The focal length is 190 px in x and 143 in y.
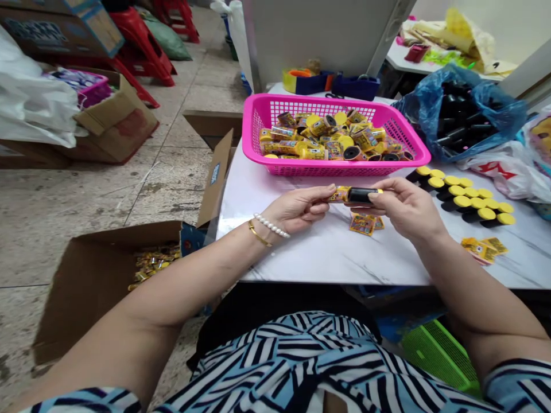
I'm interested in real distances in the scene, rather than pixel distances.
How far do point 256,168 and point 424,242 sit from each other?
1.138 feet

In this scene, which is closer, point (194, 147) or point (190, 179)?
point (190, 179)

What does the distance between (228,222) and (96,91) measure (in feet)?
4.437

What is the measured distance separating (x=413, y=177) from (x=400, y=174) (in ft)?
0.103

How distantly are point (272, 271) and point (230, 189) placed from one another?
210mm

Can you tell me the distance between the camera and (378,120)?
0.419 metres

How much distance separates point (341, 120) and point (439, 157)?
25.8 cm

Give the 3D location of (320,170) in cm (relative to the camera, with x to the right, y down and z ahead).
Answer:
(8.9, -9.3, 35.0)

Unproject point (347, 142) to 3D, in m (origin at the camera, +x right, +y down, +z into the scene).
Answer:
(0.130, -0.152, 0.311)

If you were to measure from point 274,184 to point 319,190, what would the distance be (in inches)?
5.52

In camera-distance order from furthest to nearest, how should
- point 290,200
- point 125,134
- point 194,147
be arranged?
point 194,147 > point 125,134 > point 290,200

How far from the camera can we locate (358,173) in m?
0.364

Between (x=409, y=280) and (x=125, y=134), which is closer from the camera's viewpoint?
(x=409, y=280)

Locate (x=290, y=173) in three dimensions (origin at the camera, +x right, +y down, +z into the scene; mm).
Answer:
(31, -88, 366)

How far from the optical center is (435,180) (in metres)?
0.338

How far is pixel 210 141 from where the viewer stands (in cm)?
105.2

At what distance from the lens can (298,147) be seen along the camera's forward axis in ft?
1.053

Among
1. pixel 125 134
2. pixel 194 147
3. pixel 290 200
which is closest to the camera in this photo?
pixel 290 200

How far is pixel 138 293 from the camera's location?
254 millimetres

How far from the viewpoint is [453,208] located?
343 millimetres

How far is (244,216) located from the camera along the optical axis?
13.57 inches

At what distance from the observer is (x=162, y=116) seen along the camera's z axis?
1.605 meters
